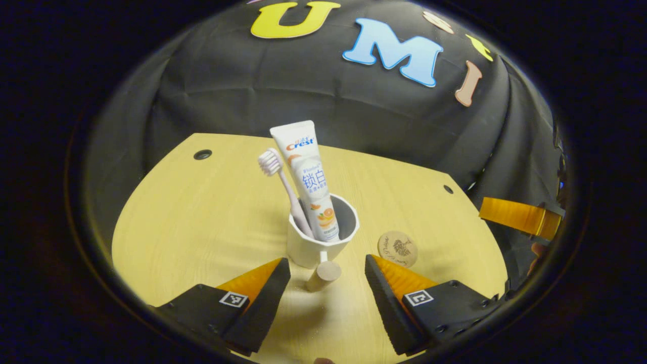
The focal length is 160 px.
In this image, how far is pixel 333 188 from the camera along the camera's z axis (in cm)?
36.3

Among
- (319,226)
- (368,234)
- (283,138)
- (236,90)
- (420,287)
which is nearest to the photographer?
(420,287)

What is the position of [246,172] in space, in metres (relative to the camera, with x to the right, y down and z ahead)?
(-0.181, -0.039, 0.344)

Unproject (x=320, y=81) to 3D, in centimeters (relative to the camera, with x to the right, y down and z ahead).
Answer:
(-1.3, -38.4, 41.3)

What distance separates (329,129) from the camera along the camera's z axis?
1.738ft

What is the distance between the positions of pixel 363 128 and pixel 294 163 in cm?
48.1

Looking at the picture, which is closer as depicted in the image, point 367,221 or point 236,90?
point 367,221

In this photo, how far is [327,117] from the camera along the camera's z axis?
498 millimetres

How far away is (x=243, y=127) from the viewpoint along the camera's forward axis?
19.82 inches

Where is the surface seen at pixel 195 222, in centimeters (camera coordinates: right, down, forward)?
(-23.0, 7.1, 21.3)

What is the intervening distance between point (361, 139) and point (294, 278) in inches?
20.91

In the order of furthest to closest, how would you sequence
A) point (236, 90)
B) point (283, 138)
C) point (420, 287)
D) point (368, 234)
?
1. point (236, 90)
2. point (368, 234)
3. point (283, 138)
4. point (420, 287)

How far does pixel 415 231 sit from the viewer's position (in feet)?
0.997

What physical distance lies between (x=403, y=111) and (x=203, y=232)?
68.6 cm

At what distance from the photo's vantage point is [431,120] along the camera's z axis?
491 mm

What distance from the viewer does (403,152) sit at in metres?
0.592

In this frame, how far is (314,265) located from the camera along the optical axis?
190mm

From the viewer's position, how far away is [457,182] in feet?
2.283

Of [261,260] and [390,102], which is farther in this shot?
[390,102]

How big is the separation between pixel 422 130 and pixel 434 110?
0.119 meters

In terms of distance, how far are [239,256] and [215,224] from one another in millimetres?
81

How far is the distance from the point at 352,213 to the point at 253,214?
18.0 cm

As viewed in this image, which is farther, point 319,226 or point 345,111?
point 345,111
